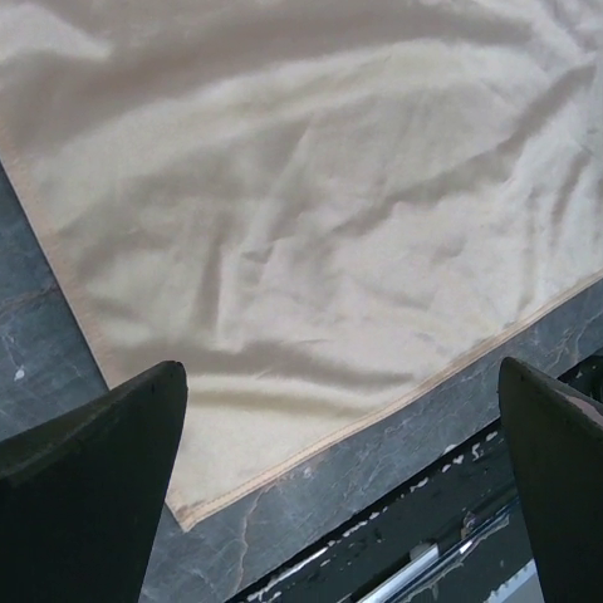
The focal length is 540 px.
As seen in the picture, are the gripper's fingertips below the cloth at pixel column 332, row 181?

Yes.

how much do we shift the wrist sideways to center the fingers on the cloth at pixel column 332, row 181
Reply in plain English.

To line the gripper up with the cloth, it needs to move 0.5 centimeters left.

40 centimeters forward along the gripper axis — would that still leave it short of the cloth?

No

